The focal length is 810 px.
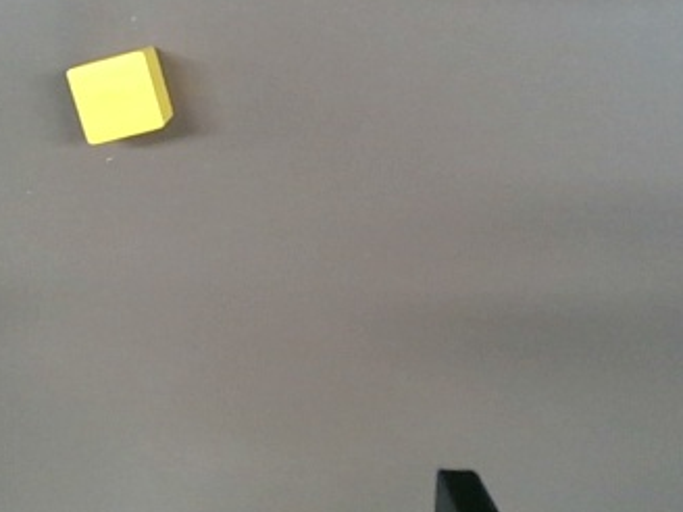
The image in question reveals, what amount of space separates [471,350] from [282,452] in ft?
0.519

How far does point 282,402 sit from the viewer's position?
1.956 ft

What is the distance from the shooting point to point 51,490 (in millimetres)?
607

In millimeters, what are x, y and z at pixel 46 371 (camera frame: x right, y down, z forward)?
(-216, 85, 578)

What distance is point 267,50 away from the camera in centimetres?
52.1

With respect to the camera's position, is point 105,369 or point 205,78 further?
point 105,369

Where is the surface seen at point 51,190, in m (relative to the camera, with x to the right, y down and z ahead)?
(-0.201, -0.045, 0.538)

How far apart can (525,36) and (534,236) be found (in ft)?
0.446

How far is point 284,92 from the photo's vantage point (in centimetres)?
53.0

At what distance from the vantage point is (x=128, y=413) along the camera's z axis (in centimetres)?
59.1

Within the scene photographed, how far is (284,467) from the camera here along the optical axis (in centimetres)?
61.2

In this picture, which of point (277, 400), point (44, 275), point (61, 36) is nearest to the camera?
point (61, 36)

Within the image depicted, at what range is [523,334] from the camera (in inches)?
23.27

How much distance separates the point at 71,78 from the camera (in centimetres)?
47.2

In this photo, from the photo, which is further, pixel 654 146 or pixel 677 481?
pixel 677 481

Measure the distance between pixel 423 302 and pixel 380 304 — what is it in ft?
0.101

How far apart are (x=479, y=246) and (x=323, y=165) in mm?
122

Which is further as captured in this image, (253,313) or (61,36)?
(253,313)

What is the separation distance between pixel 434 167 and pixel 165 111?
184mm

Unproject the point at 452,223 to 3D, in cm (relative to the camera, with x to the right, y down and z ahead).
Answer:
(7.5, -2.3, 56.4)

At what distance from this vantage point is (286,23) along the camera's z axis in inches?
20.33

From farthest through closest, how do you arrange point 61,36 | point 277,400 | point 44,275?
point 277,400 → point 44,275 → point 61,36

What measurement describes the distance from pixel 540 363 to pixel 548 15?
9.56 inches
